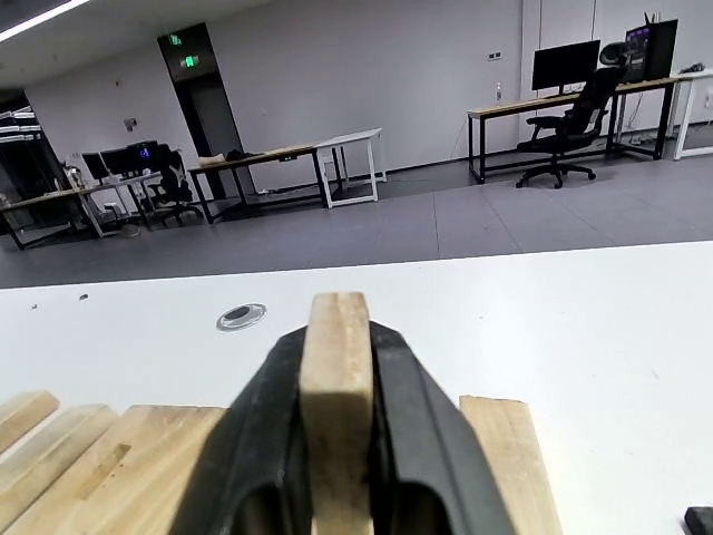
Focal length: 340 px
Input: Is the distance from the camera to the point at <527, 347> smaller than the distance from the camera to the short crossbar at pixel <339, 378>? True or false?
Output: False.
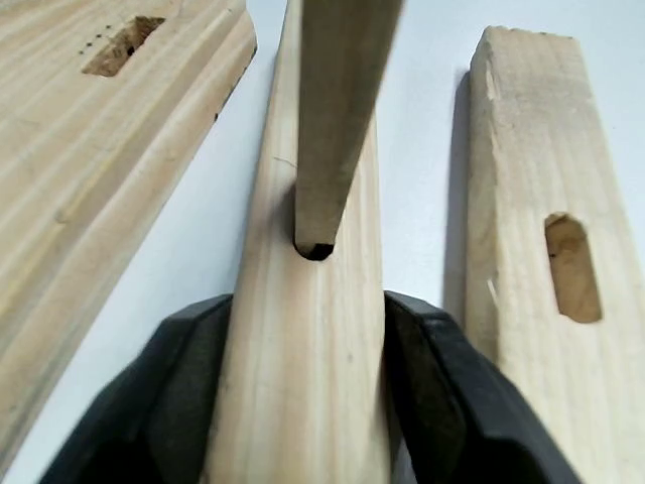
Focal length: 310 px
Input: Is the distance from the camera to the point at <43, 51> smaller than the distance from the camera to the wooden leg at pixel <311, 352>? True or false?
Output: False.
